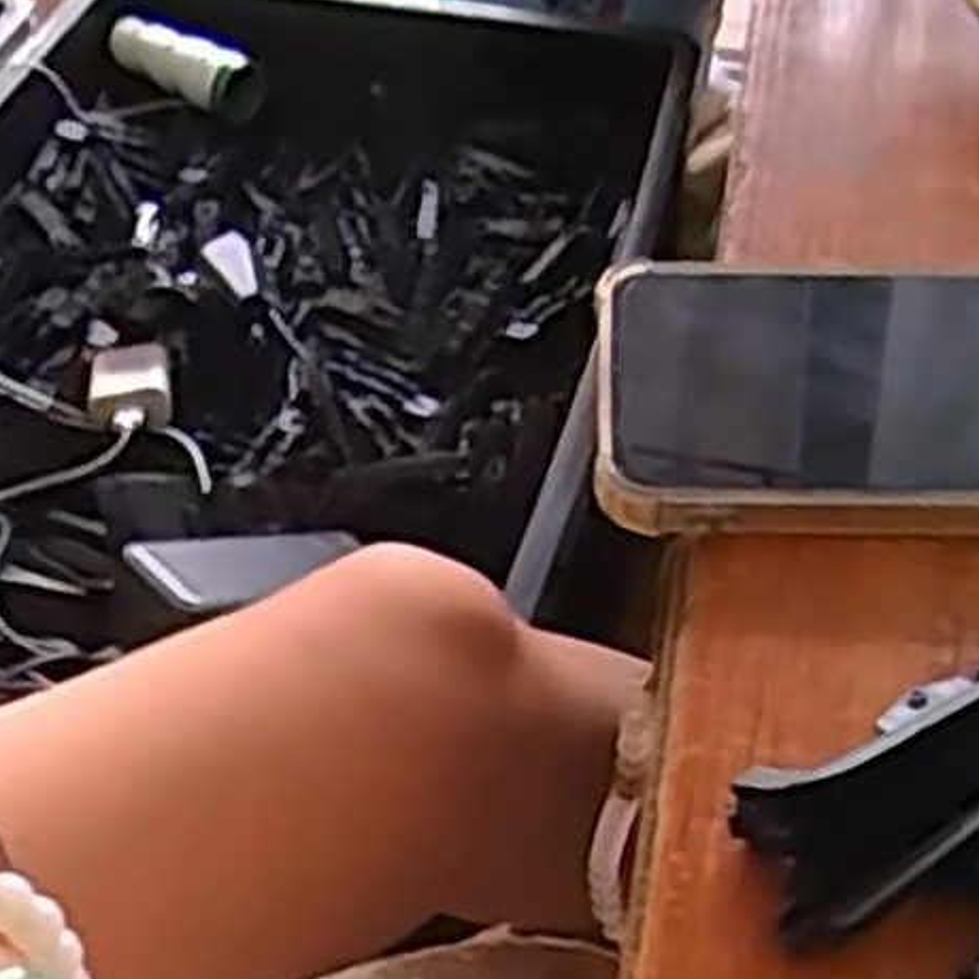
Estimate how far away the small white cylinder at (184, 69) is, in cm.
107.2
